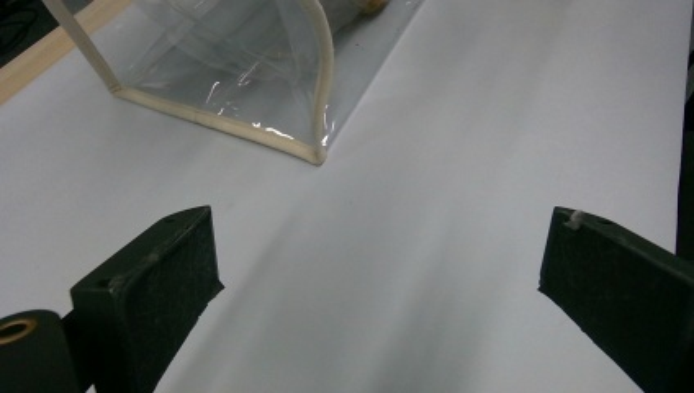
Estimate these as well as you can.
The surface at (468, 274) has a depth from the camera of 20.3 centimeters.
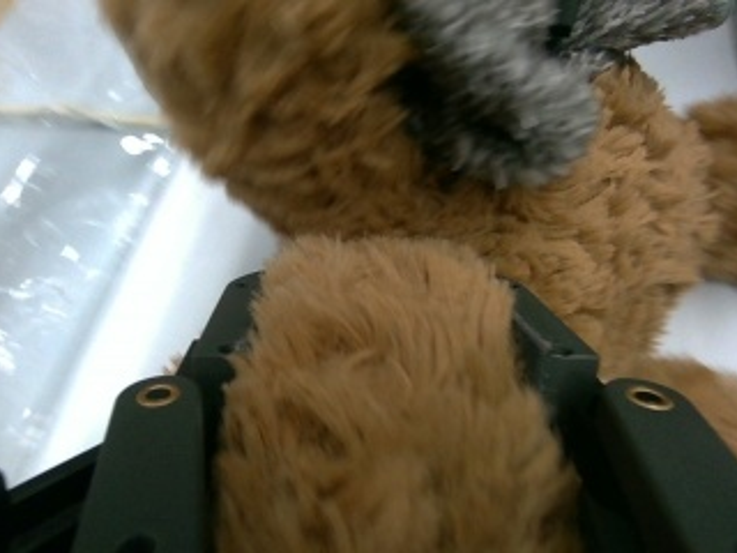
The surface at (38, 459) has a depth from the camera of 20.1 centimeters.
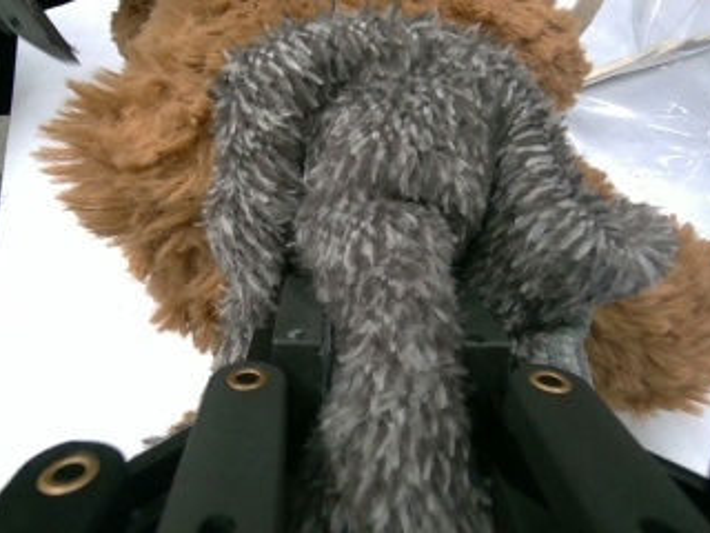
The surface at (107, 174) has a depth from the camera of 11.7 centimeters.
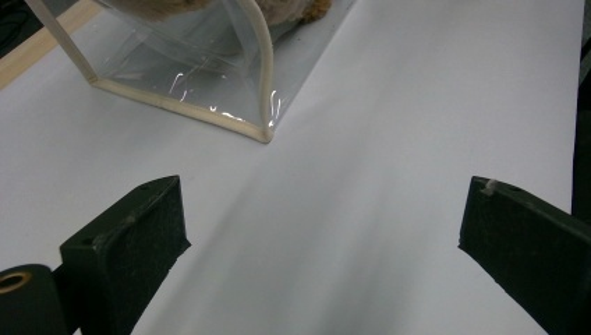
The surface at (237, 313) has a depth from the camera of 18.7 centimeters.
